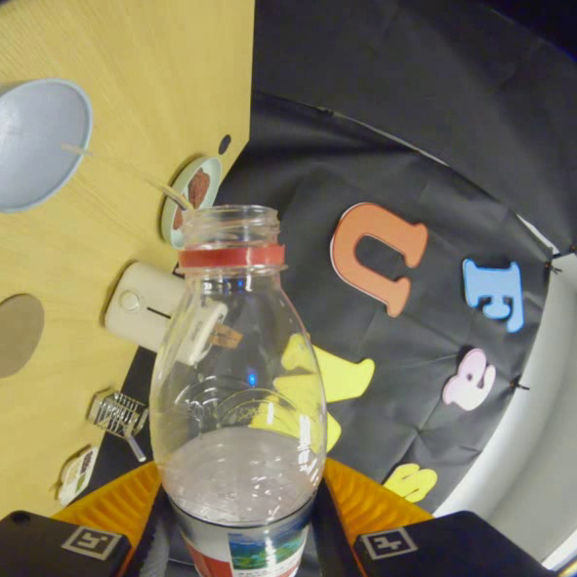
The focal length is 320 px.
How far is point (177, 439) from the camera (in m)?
0.095
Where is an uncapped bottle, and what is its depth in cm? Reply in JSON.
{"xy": [238, 389], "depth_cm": 9.0}
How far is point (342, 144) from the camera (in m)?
0.826
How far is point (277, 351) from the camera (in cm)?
9.2
